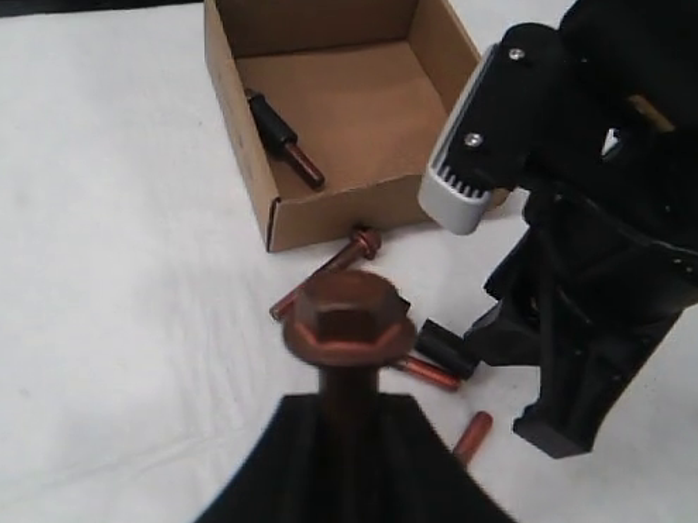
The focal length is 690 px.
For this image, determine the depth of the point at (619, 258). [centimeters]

approx. 22.3 cm

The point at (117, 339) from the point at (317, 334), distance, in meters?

approx. 0.272 m

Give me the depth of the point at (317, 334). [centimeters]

approx. 9.9 cm

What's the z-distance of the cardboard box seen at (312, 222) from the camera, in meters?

approx. 0.368 m

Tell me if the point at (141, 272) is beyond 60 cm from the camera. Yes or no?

no

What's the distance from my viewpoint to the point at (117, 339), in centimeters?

approx. 34.6 cm

